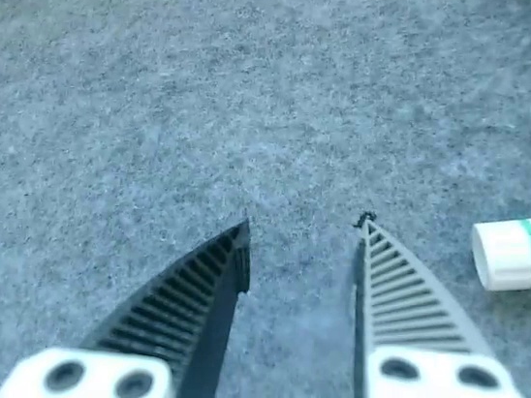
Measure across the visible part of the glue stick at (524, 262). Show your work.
Physical size ≈ 1.9 cm
Edge pixels: (521, 220), (526, 288)
Size in the image = √((526 − 521)² + (288 − 220)²) = 68 px
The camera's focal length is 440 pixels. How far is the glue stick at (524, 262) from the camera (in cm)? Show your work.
Distance from the camera = focal length × physical size / size in the image = 440 × 1.9 / 68 = 12.3 cm
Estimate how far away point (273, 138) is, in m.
0.174
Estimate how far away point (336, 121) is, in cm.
16.8
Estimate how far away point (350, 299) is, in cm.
14.5
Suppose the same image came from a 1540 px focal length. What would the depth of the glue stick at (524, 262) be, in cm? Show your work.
Distance from the camera = focal length × physical size / size in the image = 1540 × 1.9 / 68 = 43.0 cm
